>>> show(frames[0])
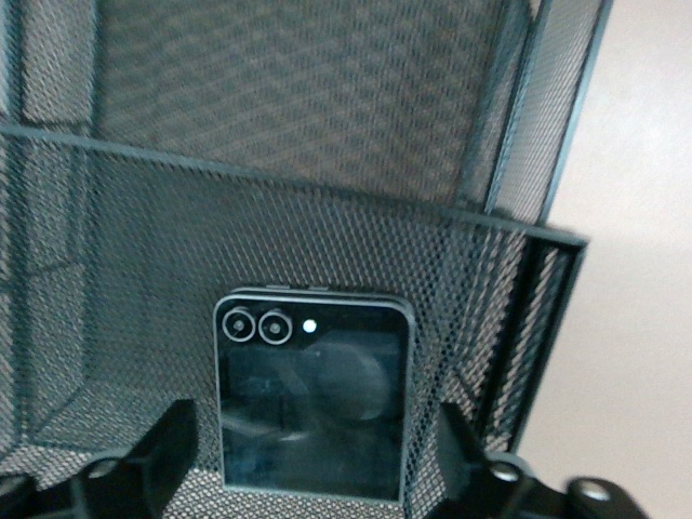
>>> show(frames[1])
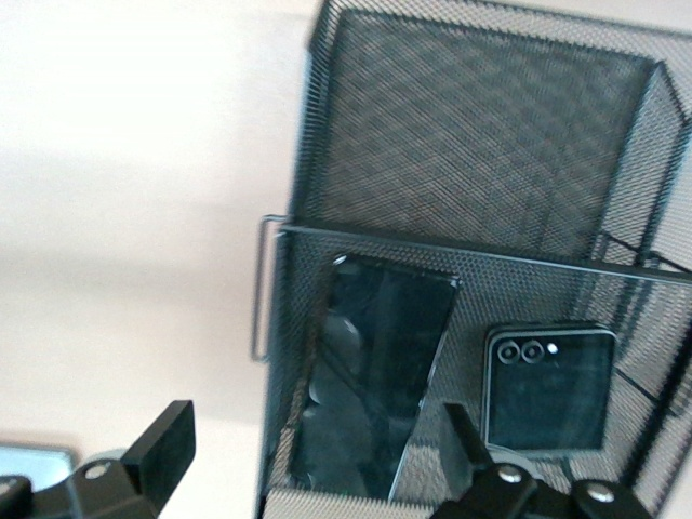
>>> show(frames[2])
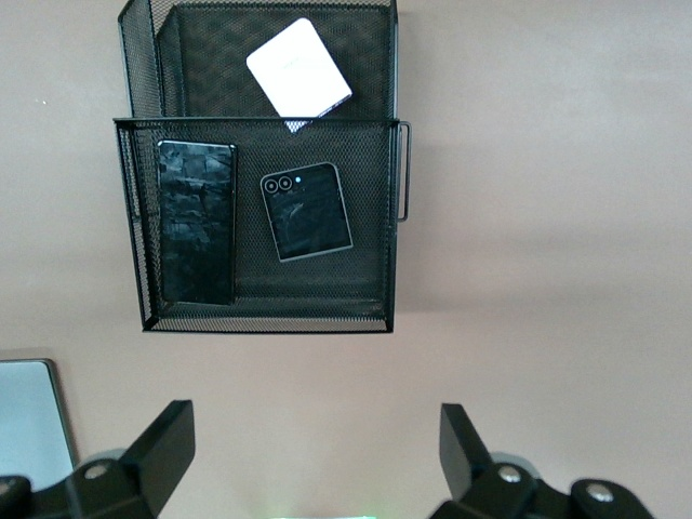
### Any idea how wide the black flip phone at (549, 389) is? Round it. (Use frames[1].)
Around 0.07 meters, I'd say.

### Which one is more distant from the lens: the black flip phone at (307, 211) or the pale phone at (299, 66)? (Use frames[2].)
The pale phone is the more distant one.

